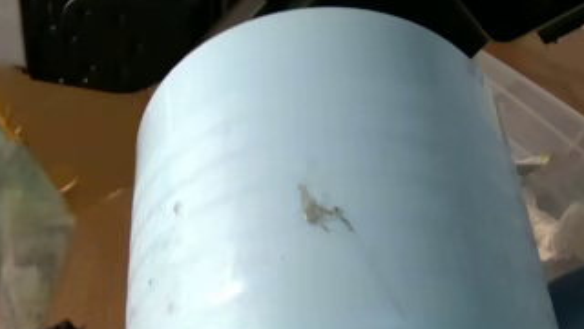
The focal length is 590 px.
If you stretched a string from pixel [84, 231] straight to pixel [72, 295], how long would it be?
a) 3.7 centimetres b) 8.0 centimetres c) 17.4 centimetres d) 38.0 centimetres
c)
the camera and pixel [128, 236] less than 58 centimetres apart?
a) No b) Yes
a)
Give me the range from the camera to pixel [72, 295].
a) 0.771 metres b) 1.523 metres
a)
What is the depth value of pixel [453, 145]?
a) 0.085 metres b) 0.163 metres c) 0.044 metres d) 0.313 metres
a)
